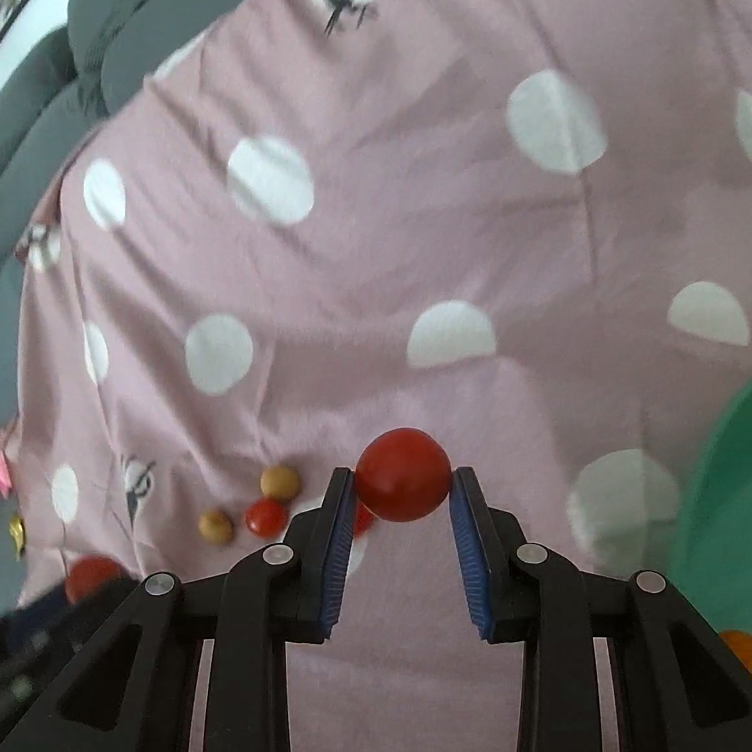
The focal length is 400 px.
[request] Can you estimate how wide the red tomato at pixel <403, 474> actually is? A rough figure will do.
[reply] 3 cm
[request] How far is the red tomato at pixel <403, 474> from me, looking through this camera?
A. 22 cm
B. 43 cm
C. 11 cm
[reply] C
